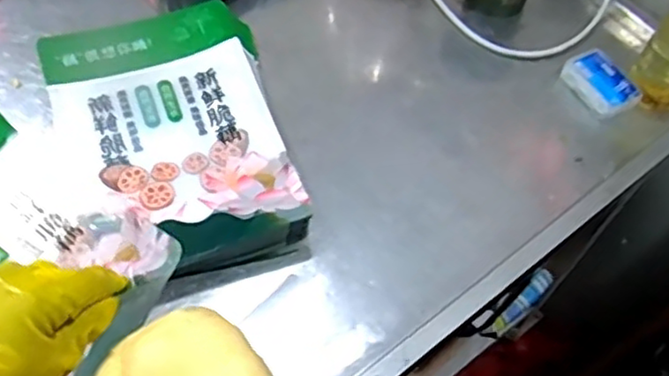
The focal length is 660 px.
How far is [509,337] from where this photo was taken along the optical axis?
142.8 cm

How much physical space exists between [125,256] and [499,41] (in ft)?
1.74

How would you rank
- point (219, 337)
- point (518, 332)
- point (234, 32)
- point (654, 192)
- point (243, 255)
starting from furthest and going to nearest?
point (518, 332) → point (654, 192) → point (234, 32) → point (243, 255) → point (219, 337)

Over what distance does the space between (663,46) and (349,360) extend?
474 millimetres

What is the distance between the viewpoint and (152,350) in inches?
14.53

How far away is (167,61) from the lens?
70.2cm

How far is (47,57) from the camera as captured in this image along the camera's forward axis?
0.68 metres

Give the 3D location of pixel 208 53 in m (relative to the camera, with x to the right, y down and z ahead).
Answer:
(-0.134, -0.144, 0.707)

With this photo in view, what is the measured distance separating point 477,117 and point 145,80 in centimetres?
36.5

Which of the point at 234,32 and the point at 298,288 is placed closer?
the point at 298,288

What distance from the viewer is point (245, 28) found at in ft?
2.47

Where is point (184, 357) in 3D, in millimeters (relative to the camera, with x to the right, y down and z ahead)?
(-83, 95, 369)

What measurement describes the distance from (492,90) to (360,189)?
213 mm

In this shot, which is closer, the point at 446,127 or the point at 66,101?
the point at 66,101

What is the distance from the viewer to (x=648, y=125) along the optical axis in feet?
2.41

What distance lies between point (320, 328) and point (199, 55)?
1.047 feet

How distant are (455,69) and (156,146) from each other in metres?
0.36

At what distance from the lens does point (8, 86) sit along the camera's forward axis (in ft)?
2.34

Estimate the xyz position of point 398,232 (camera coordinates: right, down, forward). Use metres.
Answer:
(0.063, 0.044, 0.653)

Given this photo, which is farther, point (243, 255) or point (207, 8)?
point (207, 8)

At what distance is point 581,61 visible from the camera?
753 millimetres

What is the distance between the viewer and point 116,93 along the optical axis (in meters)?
0.67

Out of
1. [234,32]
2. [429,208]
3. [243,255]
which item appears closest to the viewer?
[243,255]
